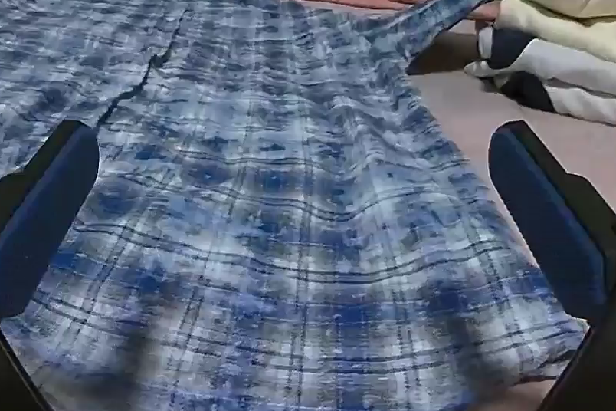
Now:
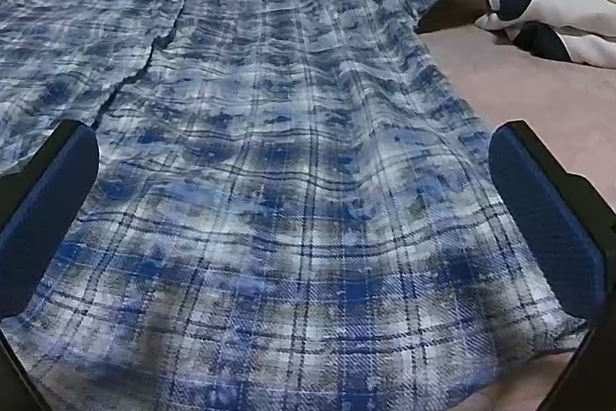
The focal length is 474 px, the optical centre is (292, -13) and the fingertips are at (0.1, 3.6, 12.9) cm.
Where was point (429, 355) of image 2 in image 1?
[421, 377]
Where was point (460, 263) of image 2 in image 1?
[450, 293]
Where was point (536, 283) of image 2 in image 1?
[523, 313]
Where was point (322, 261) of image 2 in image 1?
[317, 285]
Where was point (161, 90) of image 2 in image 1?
[156, 108]
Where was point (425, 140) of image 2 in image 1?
[417, 178]
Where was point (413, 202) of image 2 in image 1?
[406, 235]
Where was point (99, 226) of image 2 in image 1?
[98, 238]
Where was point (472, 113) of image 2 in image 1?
[461, 155]
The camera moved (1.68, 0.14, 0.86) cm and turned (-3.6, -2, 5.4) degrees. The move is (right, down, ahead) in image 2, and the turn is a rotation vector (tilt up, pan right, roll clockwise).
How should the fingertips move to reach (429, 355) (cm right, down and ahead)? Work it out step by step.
Same point in image 1: (421, 377)
Lens distortion: too large to triangulate
Depth ≈ 12.1 cm
Right of the camera ≈ 4.7 cm
Down from the camera ≈ 12.6 cm
From the fingertips = (right, down, depth) - fingertips = (4.7, 12.6, 12.1) - (0.1, 3.6, 12.9) = (4.6, 9.0, -0.8) cm
Between the fingers? no
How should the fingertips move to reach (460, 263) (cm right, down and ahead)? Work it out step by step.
Same point in image 1: (450, 293)
Lens distortion: too large to triangulate
Depth ≈ 15.8 cm
Right of the camera ≈ 6.7 cm
Down from the camera ≈ 11.1 cm
From the fingertips = (right, down, depth) - fingertips = (6.7, 11.1, 15.8) - (0.1, 3.6, 12.9) = (6.6, 7.5, 2.9) cm
Between the fingers? no
